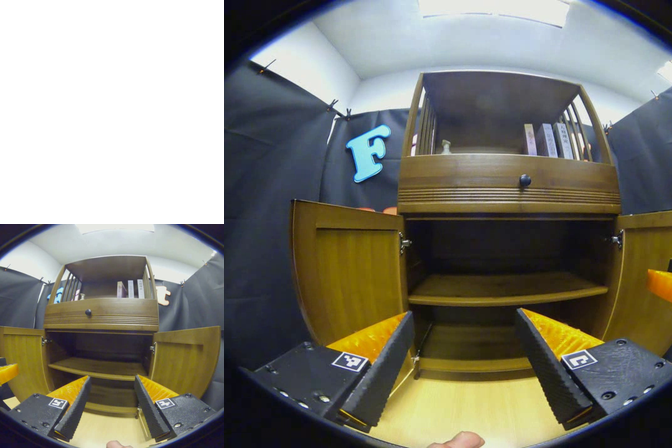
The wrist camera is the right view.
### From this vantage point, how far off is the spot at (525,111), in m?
0.695 m

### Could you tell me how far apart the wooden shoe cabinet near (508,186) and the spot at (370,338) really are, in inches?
15.8 in

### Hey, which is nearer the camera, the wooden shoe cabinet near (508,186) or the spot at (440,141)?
the wooden shoe cabinet near (508,186)

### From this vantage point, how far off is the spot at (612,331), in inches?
12.2 in

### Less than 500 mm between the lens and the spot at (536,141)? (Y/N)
N

